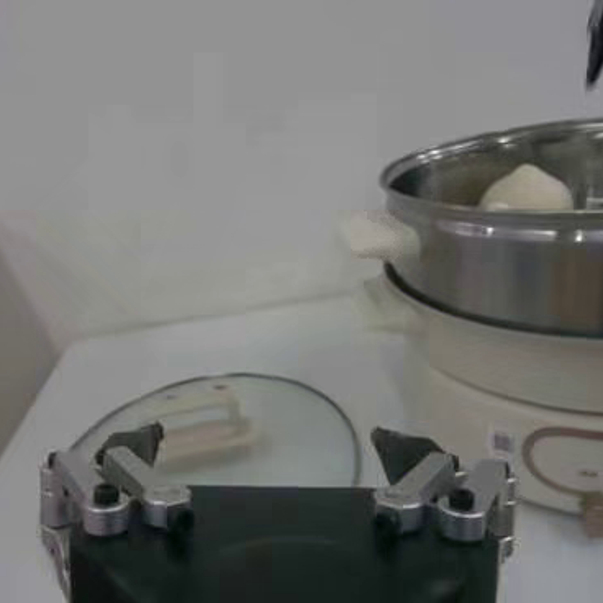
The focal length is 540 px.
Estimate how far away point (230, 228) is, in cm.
71.6
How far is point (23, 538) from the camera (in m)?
0.440
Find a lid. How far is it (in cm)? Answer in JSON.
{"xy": [258, 431], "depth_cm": 51.1}
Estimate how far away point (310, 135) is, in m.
0.666
